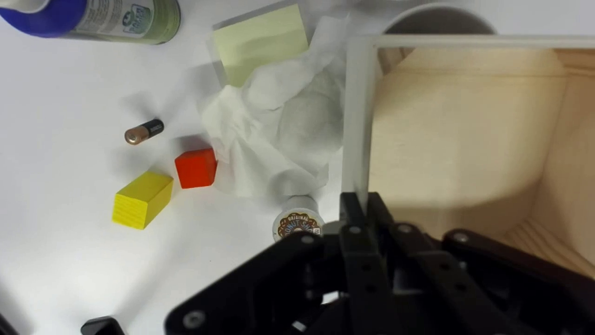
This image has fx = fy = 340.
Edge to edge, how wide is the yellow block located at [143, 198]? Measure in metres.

roughly 0.036 metres

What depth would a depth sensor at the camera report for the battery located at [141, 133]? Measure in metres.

The depth is 0.280 metres.

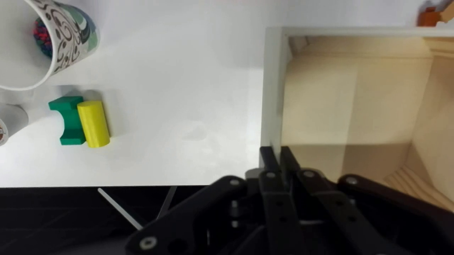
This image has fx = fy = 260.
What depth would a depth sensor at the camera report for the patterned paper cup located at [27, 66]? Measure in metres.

The depth is 0.279 metres.

